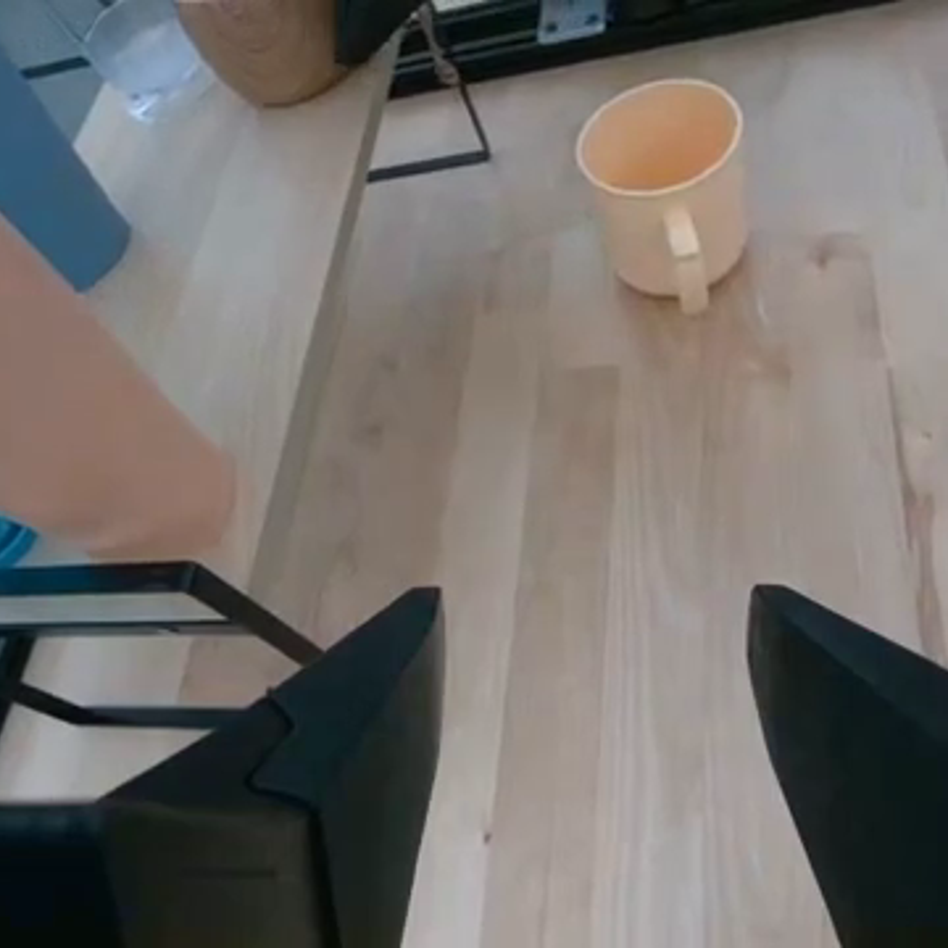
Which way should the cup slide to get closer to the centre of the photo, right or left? Left.
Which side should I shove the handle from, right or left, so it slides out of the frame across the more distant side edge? Right.
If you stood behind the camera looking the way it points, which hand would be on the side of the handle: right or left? Right.
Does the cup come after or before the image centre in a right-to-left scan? Before.
